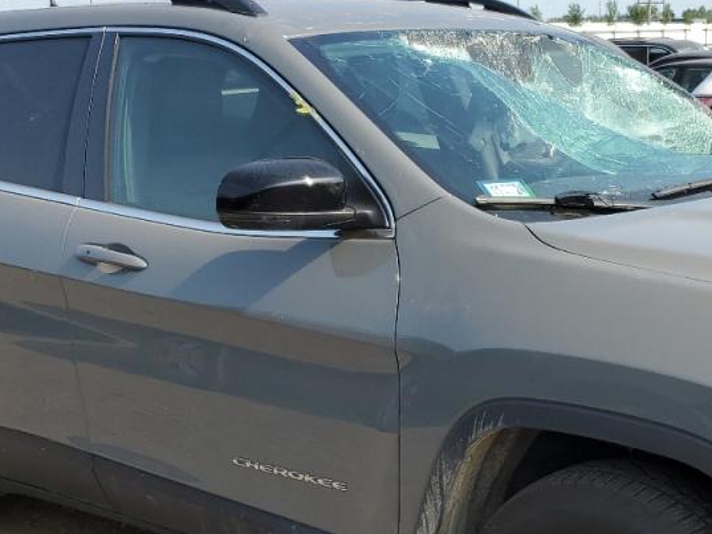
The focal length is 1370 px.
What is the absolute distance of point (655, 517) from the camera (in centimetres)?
263

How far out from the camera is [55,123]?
165 inches

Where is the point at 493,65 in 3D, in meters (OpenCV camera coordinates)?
(0.38, -0.55, 3.81)

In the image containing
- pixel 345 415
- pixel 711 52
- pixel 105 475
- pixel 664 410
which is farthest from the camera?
pixel 711 52

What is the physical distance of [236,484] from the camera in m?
3.55

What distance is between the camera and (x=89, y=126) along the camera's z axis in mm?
4068

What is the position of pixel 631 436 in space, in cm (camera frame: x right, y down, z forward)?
(54, 33, 267)

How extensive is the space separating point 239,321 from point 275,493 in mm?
440

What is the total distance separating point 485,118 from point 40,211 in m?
1.37

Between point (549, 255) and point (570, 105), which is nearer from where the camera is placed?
point (549, 255)

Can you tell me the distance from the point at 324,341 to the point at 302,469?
1.12 feet

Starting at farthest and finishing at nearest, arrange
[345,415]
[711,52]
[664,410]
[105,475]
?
[711,52] → [105,475] → [345,415] → [664,410]

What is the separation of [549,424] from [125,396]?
4.68 feet

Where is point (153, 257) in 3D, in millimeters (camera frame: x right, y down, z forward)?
(-524, -20, 3699)

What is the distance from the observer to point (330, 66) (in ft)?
11.6

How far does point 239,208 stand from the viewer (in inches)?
126

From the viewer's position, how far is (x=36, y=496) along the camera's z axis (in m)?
4.34

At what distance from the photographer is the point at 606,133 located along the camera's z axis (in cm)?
370

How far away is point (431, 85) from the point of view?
3608mm

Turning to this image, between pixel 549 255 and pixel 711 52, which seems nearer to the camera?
pixel 549 255

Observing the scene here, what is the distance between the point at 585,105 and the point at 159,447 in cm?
149

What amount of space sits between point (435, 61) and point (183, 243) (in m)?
0.82

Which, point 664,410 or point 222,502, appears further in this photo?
point 222,502
